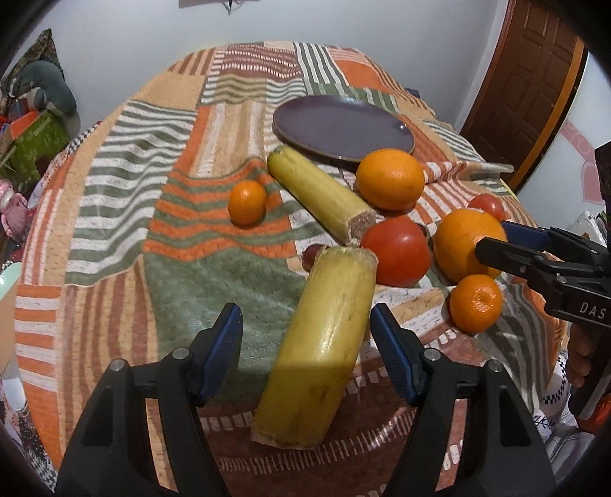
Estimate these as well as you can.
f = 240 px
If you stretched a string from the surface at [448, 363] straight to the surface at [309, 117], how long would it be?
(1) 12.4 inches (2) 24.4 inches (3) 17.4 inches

1

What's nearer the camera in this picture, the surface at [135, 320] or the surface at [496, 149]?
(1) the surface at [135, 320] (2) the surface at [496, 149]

1

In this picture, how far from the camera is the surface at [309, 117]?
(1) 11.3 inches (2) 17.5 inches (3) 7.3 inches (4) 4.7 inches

1

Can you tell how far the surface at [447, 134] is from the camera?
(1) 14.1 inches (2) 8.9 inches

1

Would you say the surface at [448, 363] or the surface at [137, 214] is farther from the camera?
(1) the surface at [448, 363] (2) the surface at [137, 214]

2

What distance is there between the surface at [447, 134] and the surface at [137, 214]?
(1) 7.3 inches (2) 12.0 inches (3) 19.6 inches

3

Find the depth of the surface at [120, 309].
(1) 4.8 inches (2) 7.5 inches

1

